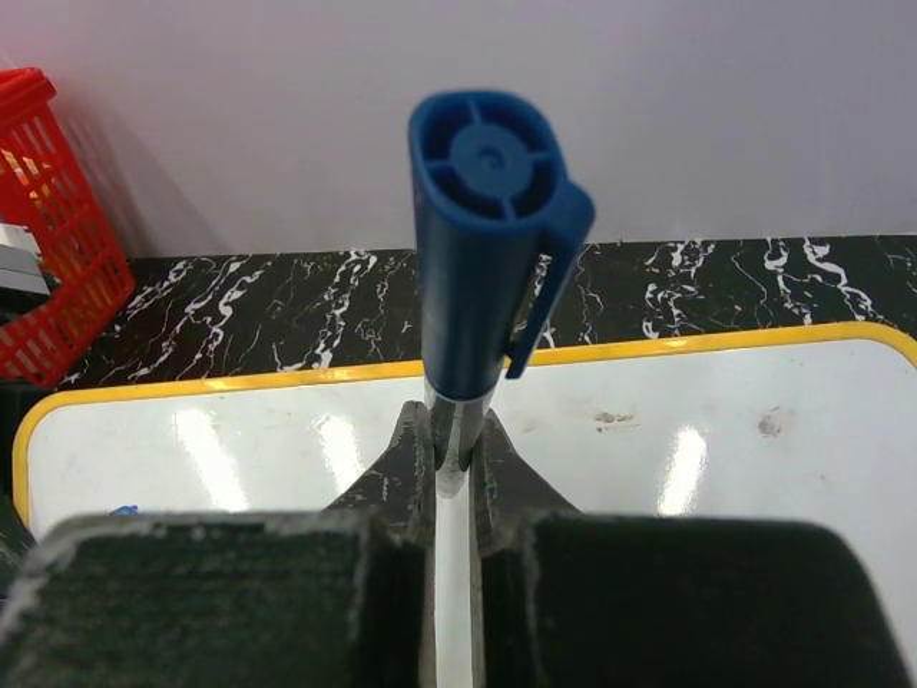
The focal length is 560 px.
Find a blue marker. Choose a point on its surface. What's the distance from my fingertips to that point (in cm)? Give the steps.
Where the fingertips would meet: pixel (457, 423), depth: about 14.9 cm
Blue marker: pixel (497, 204), depth: about 4.9 cm
Ahead = object depth - fingertip depth = 4.9 - 14.9 = -10.0 cm
Right of the fingertips: about 0.5 cm
Down from the fingertips: about -3.2 cm
Total distance = sqrt(ahead^2 + right^2 + down^2) = sqrt((-10.0)^2 + 0.5^2 + (-3.2)^2) = 10.5 cm
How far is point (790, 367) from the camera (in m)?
0.19
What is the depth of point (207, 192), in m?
0.63
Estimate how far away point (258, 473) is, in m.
0.22
